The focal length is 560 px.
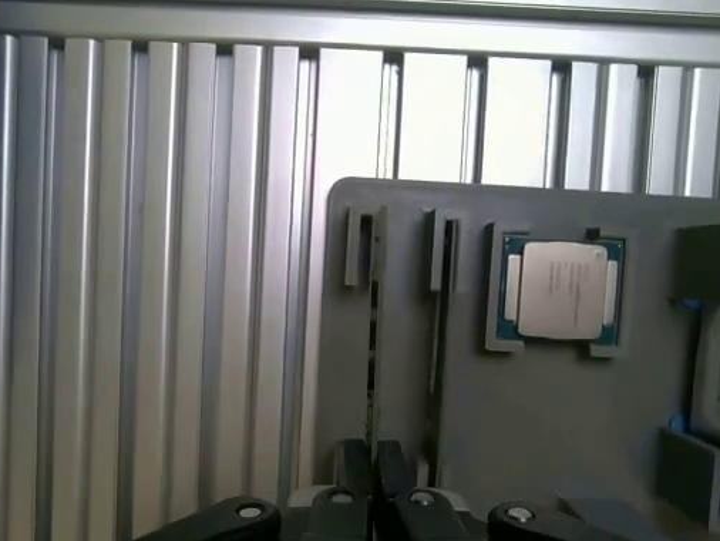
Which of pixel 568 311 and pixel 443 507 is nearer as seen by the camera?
pixel 443 507

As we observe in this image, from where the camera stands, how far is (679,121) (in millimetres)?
280

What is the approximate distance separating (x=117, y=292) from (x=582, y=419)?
228 millimetres

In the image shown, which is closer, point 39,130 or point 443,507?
point 443,507

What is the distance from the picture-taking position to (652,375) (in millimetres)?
267

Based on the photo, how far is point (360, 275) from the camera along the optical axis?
0.848 feet

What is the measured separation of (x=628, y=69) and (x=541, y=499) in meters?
0.208

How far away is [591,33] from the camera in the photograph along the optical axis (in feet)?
0.913

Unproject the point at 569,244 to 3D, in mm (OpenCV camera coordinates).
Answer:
(91, -11, 252)

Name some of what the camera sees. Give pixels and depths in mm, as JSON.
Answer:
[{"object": "grey holder", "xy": [549, 437], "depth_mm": 263}]

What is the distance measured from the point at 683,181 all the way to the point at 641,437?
12.3 cm

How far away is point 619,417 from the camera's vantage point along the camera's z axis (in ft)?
0.872

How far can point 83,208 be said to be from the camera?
262 mm

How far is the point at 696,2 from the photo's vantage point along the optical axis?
0.280 meters

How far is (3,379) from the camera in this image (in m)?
0.257

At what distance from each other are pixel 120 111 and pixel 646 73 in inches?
9.98

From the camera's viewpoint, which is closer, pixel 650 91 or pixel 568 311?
pixel 568 311

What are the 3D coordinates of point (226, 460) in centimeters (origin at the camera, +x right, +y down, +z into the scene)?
(-6.4, 9.2, 26.2)
